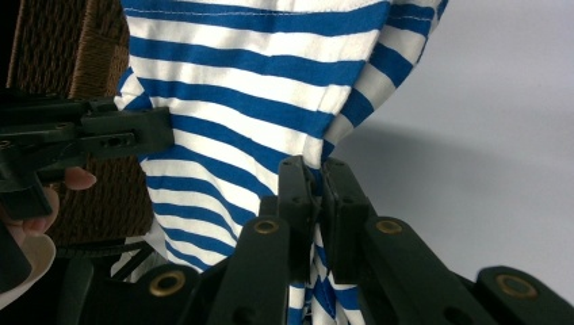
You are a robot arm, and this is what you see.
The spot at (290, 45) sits 9.6 cm from the camera.
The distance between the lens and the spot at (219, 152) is 14.2 cm.
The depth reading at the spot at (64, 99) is 16.9 cm.
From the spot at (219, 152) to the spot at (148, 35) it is 6.5 cm.
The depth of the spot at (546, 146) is 16.7 cm.
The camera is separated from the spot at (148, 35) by 13.9 cm.
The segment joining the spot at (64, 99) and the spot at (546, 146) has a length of 27.9 cm.
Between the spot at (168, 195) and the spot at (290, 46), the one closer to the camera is the spot at (290, 46).
